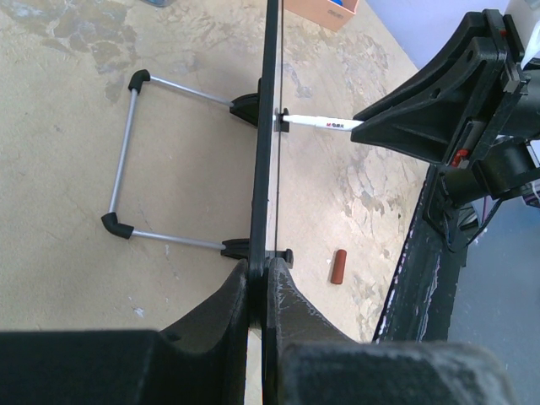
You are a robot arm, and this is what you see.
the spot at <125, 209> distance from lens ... 11.7 inches
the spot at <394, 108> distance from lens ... 11.2 inches
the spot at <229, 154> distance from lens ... 14.7 inches
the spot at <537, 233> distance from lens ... 31.7 inches
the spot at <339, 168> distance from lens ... 18.7 inches
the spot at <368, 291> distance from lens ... 16.8 inches
